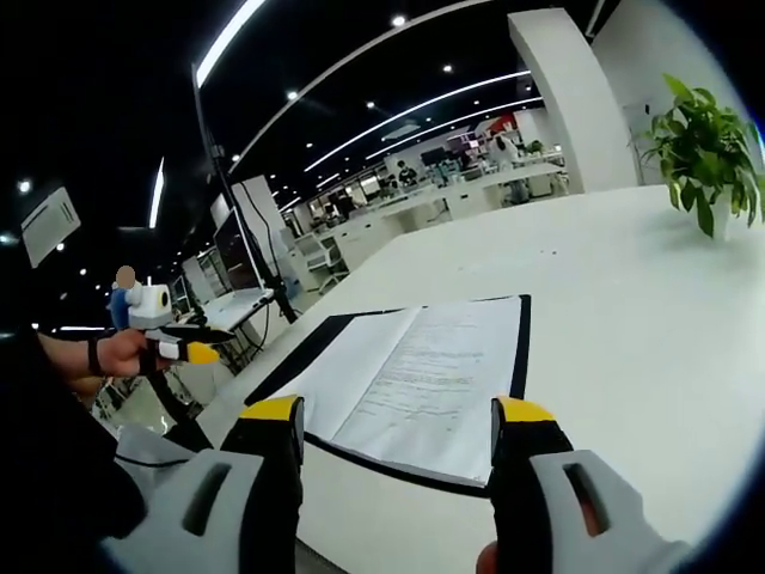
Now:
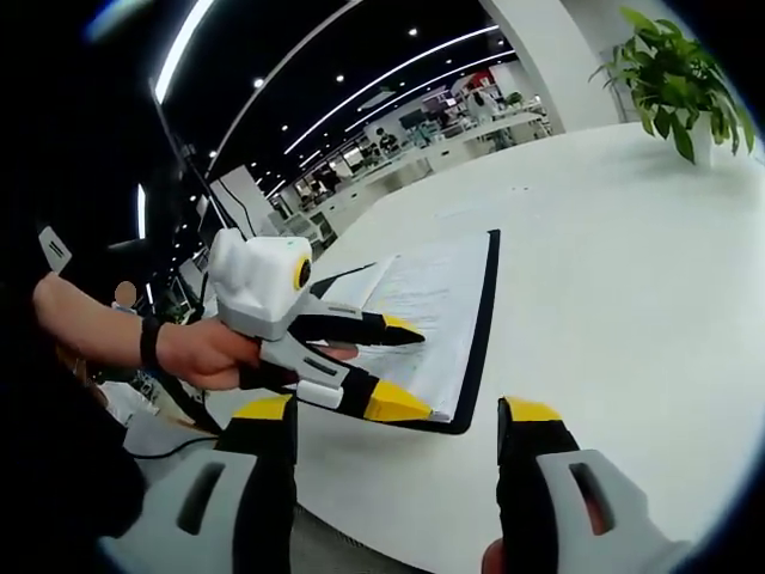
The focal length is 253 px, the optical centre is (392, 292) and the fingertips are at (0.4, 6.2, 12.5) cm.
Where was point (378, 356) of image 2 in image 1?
[410, 413]
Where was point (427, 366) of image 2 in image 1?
[463, 429]
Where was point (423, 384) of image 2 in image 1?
[460, 447]
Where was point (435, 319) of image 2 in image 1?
[469, 383]
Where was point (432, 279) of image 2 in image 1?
[462, 340]
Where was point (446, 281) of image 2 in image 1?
[478, 345]
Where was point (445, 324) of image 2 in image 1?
[479, 389]
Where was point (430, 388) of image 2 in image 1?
[467, 451]
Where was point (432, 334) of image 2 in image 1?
[466, 397]
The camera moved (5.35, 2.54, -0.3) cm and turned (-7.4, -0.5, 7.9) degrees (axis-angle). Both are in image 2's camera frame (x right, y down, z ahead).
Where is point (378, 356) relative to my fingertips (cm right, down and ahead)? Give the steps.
Same point in image 1: (410, 413)
Lens distortion: small
With the camera's turn undone = (410, 413) rotated by (7.4, 0.5, -7.9) degrees = (425, 372)
Disparity in x = 425 − 378 = 47 px
Pixels from centre = 425 − 392 = 33 px
Depth = (focal length × move right − pixels from centre × move ahead) / disparity = (253 × 5.35 − 33 × (-0.3)) / 47 = (1353.55 − (-9.9)) / 47 = 1363.45 / 47 = 29.0 cm
Right of the camera ≈ -1.7 cm
Down from the camera ≈ 7.5 cm
From the fingertips = (right, down, depth) − fingertips = (-1.7, 7.5, 29.0) − (0.4, 6.2, 12.5) = (-2.1, 1.3, 16.5) cm
Between the fingers? no
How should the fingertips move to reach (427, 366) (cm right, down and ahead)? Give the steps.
Same point in image 1: (463, 429)
Lens distortion: too large to triangulate
Depth ≈ 22.9 cm
Right of the camera ≈ 3.3 cm
Down from the camera ≈ 6.9 cm
From the fingertips = (right, down, depth) − fingertips = (3.3, 6.9, 22.9) − (0.4, 6.2, 12.5) = (2.9, 0.7, 10.4) cm
Between the fingers? no
